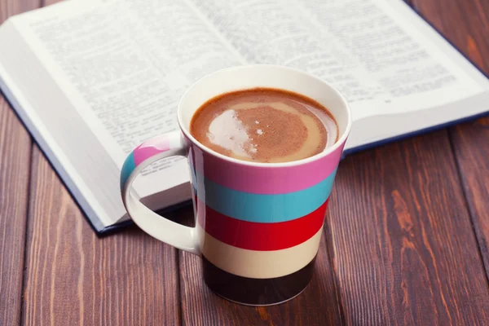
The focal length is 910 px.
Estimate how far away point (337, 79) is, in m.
0.650
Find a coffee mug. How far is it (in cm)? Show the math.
Position in the image: (246, 196)
Edge pixels: (244, 303), (251, 65)
Span in pixels = √((251 - 244)² + (303 - 65)²) = 238 px
Real span ≈ 12.7 cm
Depth = focal length × real span / span in pixels = 910 × 12.7 / 238 = 48.6 cm
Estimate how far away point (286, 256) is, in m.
0.497
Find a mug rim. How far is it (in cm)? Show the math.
Position in the image: (266, 164)
Edge pixels: (177, 115), (351, 123)
Span in pixels = √((351 - 177)² + (123 - 115)²) = 174 px
Real span ≈ 8.8 cm
Depth = focal length × real span / span in pixels = 910 × 8.8 / 174 = 46.0 cm
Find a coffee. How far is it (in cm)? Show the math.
Position in the image: (265, 125)
Edge pixels: (191, 122), (337, 129)
Span in pixels = √((337 - 191)² + (129 - 122)²) = 146 px
Real span ≈ 7.9 cm
Depth = focal length × real span / span in pixels = 910 × 7.9 / 146 = 49.2 cm
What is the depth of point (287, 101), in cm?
51.0
